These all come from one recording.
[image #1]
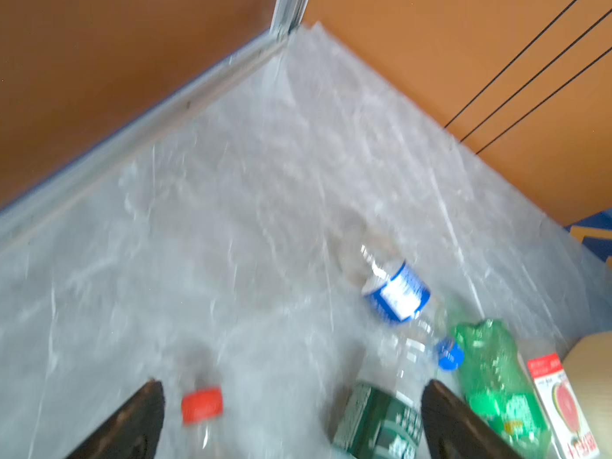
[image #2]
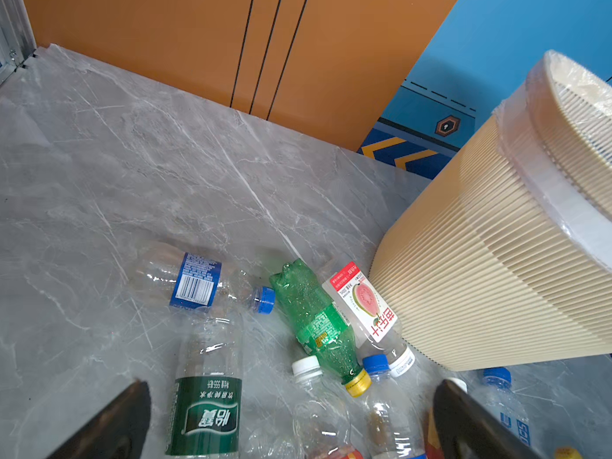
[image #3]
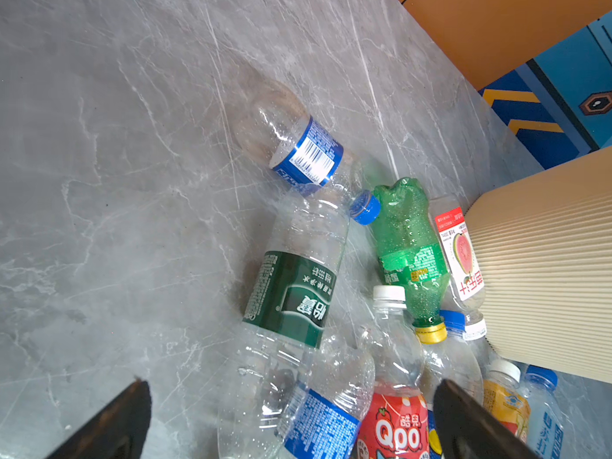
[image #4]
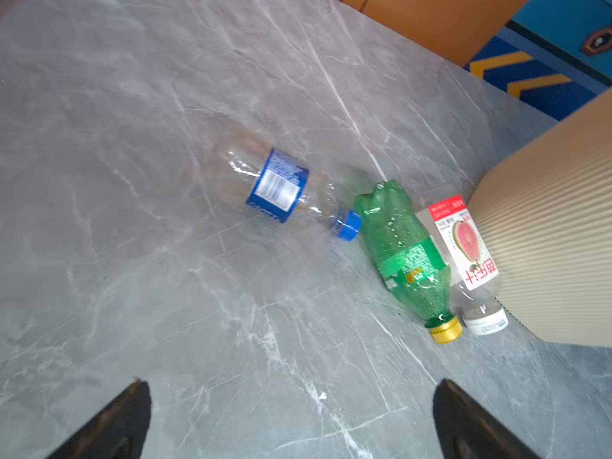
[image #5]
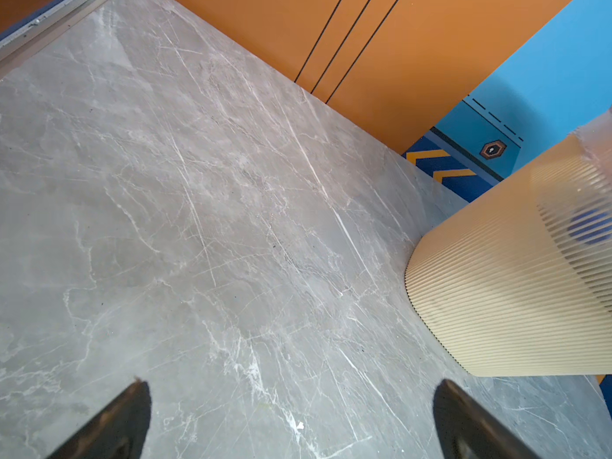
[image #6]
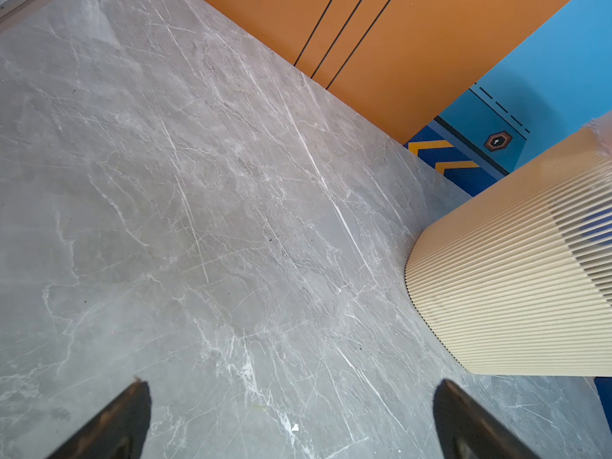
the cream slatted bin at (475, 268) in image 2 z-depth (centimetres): 30.3
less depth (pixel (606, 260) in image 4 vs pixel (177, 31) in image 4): pixel (606, 260) in image 4
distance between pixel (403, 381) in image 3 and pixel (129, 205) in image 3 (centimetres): 27.1
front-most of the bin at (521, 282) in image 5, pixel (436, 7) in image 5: bin at (521, 282) in image 5
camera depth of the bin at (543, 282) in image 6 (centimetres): 31.1
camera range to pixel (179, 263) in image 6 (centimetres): 28.8
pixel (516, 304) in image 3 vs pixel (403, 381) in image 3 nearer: pixel (403, 381) in image 3
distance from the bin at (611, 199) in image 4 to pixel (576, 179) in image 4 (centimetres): 3.3
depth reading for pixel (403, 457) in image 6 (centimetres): 33.5
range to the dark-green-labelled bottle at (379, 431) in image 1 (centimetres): 23.3
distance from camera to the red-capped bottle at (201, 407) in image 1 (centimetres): 21.0
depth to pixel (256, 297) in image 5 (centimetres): 33.1
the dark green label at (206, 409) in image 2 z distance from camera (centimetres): 25.1
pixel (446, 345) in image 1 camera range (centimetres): 31.8
